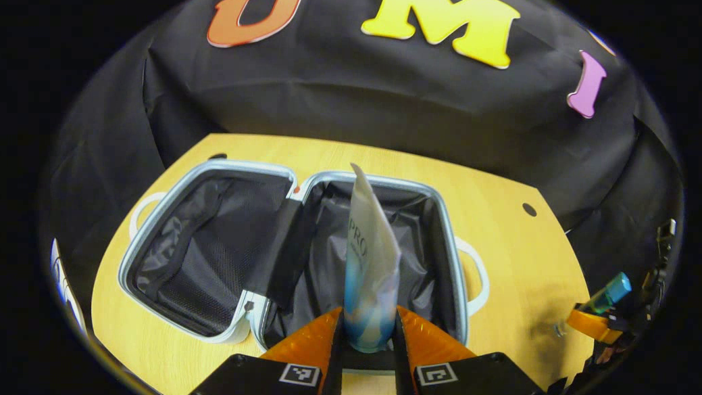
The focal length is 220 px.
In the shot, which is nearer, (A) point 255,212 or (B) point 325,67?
(A) point 255,212

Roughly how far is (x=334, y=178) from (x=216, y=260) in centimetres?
22.6

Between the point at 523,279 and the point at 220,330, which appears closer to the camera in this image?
the point at 220,330

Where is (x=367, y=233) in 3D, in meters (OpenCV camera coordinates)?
(0.007, 0.018, 0.092)

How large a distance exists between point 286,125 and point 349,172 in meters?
0.297

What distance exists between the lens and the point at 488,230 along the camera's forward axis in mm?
372

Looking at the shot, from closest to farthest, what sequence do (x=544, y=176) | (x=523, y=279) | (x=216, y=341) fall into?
(x=216, y=341) → (x=523, y=279) → (x=544, y=176)

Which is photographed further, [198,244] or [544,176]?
[544,176]

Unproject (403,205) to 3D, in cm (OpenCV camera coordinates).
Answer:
(9.0, 1.4, 35.9)

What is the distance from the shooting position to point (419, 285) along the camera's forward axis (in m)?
0.259

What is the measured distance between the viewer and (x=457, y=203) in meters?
0.428

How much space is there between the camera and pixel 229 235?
10.28 inches

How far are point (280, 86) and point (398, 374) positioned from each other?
57.8 cm

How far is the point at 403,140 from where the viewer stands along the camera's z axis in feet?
1.695

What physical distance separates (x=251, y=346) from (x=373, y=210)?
260mm

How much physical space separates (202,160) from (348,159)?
1.294ft

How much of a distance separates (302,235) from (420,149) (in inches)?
15.86

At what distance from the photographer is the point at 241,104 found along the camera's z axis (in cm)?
47.4

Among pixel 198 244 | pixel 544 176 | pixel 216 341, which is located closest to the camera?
pixel 216 341

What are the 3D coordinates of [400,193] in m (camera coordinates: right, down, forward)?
(0.082, -0.008, 0.349)

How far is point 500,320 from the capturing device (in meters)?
0.222

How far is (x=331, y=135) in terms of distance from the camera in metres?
0.537

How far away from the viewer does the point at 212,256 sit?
0.228 m
